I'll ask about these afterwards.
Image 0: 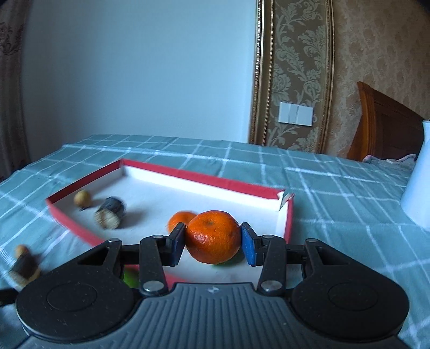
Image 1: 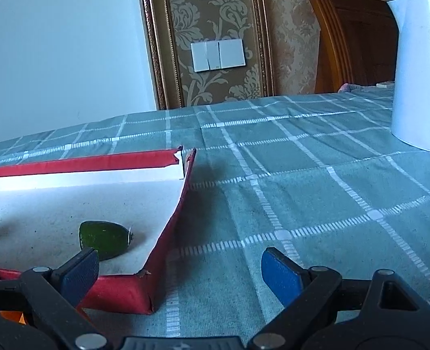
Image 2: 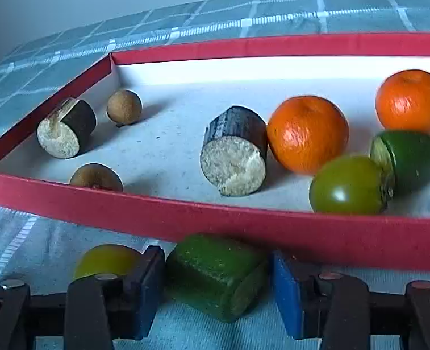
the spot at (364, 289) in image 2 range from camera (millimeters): 87
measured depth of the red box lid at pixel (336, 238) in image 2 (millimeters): 160
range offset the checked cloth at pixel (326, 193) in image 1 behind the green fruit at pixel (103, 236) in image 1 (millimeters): 77
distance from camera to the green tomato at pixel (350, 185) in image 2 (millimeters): 174
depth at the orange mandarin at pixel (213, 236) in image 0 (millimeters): 124
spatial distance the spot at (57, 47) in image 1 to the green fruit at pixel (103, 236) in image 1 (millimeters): 791
